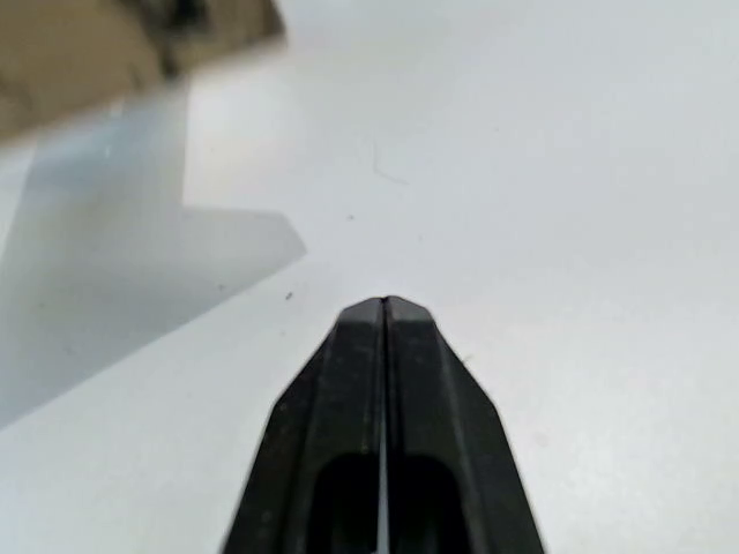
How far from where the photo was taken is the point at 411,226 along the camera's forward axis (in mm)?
120

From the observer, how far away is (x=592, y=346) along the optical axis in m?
0.091

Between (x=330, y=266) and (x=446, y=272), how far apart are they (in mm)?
38

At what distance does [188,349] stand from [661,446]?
12.6 centimetres

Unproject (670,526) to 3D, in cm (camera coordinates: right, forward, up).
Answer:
(6.1, 7.1, -4.8)

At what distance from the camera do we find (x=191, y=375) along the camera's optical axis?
10.4 centimetres

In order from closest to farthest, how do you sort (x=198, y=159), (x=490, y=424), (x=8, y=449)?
(x=490, y=424), (x=8, y=449), (x=198, y=159)

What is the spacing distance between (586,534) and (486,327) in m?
0.049

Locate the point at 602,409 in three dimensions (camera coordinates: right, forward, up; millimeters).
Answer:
(54, 83, -27)

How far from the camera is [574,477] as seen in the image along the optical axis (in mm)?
76

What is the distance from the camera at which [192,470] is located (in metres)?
0.089

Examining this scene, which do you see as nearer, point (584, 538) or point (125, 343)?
point (584, 538)

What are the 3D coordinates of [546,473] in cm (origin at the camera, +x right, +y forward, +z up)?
(3.8, 7.7, -3.9)

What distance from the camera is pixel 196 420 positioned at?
0.096 meters

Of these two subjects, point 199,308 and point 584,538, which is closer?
point 584,538

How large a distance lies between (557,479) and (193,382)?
0.319ft

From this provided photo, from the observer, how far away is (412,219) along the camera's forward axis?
0.122 meters

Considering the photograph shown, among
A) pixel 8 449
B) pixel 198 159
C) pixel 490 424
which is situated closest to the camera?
pixel 490 424

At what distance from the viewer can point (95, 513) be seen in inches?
3.46

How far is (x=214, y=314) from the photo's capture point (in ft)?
0.374

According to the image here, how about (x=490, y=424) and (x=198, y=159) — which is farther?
(x=198, y=159)

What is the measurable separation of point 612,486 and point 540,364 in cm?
2.9

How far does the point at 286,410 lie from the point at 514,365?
0.059 meters
